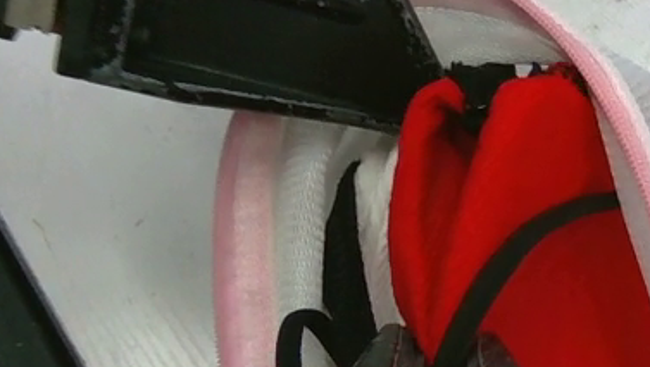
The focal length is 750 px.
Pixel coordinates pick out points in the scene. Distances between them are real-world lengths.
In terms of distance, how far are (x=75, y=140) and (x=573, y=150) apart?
228 mm

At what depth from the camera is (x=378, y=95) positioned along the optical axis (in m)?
0.169

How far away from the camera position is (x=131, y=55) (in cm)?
14.6

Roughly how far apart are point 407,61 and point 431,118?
27mm

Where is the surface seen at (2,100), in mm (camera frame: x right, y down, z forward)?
(-127, -32, 330)

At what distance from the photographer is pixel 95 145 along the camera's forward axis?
313mm

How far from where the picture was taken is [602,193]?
0.467 feet

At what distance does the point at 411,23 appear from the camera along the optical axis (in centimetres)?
16.6

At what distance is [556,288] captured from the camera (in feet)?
0.462

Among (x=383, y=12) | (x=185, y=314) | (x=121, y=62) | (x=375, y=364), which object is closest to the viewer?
(x=375, y=364)

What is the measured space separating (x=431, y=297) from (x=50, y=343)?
0.652 ft

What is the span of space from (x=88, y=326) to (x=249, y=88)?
16.0 centimetres

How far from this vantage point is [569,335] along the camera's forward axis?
0.143 meters

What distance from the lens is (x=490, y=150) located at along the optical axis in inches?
5.16

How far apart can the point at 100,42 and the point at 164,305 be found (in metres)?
0.159

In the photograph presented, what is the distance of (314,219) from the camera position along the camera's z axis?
0.173 metres

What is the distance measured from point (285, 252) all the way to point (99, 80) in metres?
0.056

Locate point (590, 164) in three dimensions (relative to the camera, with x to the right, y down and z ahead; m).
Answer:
(0.052, -0.004, 0.141)

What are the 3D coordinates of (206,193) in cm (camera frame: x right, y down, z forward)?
(-4.4, 0.4, 29.6)

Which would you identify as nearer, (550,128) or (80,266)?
(550,128)

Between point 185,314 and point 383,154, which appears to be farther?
point 185,314

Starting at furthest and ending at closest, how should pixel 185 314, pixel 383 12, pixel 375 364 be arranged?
1. pixel 185 314
2. pixel 383 12
3. pixel 375 364

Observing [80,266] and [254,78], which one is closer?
[254,78]
